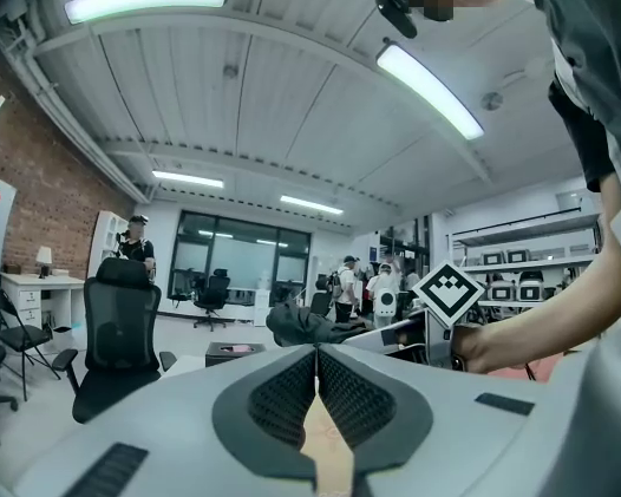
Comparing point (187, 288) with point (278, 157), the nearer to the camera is point (278, 157).
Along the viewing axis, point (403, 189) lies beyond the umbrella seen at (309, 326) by 2.7 metres.
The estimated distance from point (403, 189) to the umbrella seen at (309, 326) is 3.5 metres.
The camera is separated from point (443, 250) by 7.1 metres.
